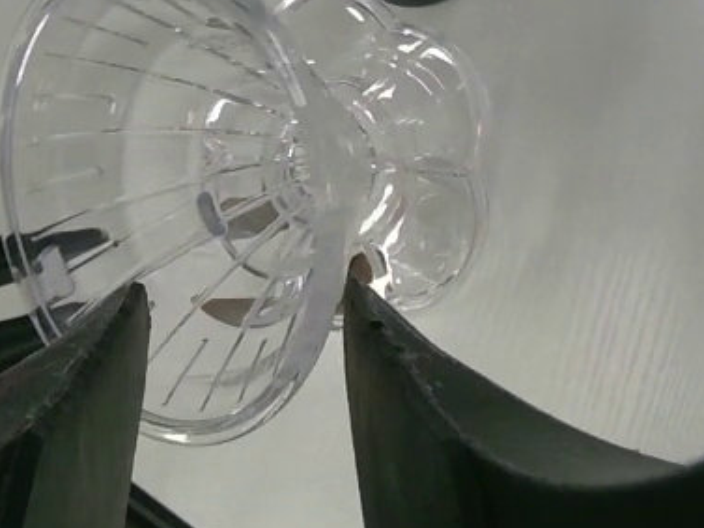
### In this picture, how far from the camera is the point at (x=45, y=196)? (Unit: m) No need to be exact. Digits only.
0.18

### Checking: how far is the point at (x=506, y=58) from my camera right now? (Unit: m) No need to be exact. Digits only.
0.37

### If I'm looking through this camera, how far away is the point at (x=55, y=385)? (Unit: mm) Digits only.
89

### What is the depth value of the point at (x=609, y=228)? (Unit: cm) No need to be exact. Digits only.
36

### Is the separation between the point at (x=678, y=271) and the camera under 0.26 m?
nope

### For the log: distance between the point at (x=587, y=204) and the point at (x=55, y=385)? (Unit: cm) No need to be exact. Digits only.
31

